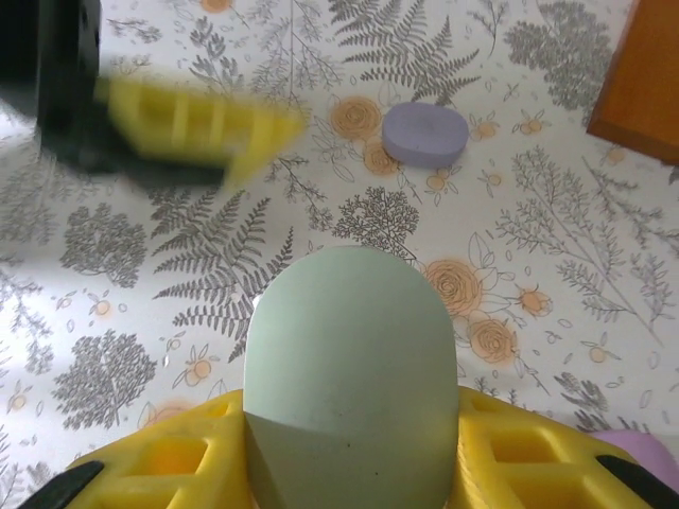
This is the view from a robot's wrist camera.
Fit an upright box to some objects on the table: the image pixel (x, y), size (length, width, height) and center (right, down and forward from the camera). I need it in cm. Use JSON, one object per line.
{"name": "purple oval soap", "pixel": [414, 134], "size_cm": [5.8, 4.0, 2.6], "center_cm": [5.9, -8.1, 29.4]}

